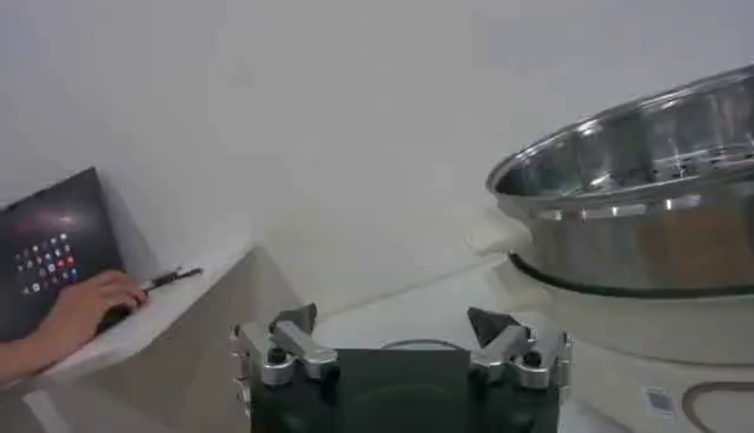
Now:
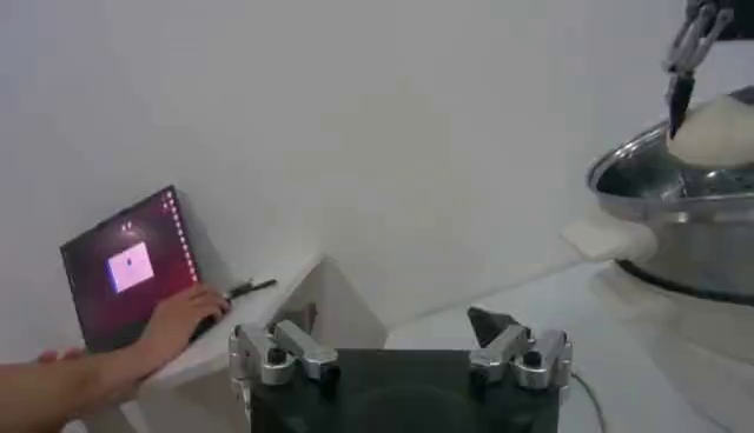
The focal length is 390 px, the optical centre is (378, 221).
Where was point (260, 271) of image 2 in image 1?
[189, 259]
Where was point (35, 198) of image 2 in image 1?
out of view
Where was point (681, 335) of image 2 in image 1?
[556, 324]
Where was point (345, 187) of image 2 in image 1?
[278, 177]
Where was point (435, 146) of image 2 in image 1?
[367, 140]
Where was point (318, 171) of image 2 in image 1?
[250, 159]
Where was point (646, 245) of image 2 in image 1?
[522, 240]
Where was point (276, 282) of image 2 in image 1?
[202, 271]
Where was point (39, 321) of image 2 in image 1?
out of view
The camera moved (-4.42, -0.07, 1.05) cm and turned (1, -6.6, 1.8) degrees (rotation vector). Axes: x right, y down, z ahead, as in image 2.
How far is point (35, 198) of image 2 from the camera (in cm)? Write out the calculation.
Same point in image 1: out of view, so can't triangulate
Estimated depth ≈ 96.0 cm
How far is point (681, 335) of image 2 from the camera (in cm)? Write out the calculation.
Same point in image 1: (556, 324)
Lens distortion: small
With the camera's turn undone = (556, 324) rotated by (-1, 6.6, -1.8) degrees = (618, 331)
Disparity in x = 618 - 681 = -63 px
Pixels from centre = 618 - 378 = 240 px
Depth = (focal length · move right - pixels from centre · move ahead) / disparity = (390 · (-4.42) - 240 · 1.05) / (-63) = (-1723.8 - 252) / (-63) = -1975.8 / (-63) = 31.4 cm
